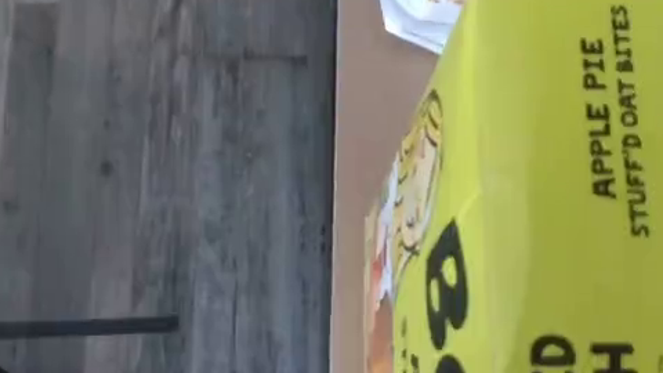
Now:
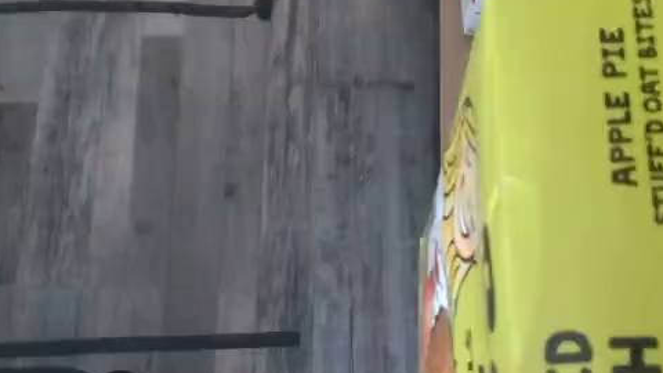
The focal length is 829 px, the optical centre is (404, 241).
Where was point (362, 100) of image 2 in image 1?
[252, 73]
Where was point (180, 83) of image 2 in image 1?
[55, 52]
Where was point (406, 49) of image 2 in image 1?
[300, 20]
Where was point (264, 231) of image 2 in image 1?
[143, 210]
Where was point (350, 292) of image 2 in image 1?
[233, 274]
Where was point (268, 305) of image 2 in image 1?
[145, 288]
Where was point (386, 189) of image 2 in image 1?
[274, 167]
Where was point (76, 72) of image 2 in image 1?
out of view
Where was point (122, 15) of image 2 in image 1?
out of view
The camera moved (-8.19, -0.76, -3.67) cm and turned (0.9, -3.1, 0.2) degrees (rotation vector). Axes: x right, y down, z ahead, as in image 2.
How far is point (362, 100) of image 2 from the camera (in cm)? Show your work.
Match in image 1: (252, 73)
Lens distortion: small
Without the rotation = (252, 73) rotated by (-0.9, 3.1, -0.2) degrees = (298, 88)
Disparity in x = 298 - 362 = -64 px
Pixels from centre = 298 - 404 = -106 px
Depth = (focal length * move right - pixels from centre * move ahead) / disparity = (829 * (-8.19) - (-106) * (-3.67)) / (-64) = (-6789.51 - 389.02) / (-64) = -7178.53 / (-64) = 112.2 cm
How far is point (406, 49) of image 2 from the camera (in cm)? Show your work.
Match in image 1: (300, 20)
Lens distortion: small
Without the rotation = (300, 20) rotated by (-0.9, 3.1, -0.2) degrees = (345, 35)
Disparity in x = 345 - 406 = -61 px
Pixels from centre = 345 - 404 = -59 px
Depth = (focal length * move right - pixels from centre * move ahead) / disparity = (829 * (-8.19) - (-59) * (-3.67)) / (-61) = (-6789.51 - 216.53) / (-61) = -7006.04 / (-61) = 114.9 cm
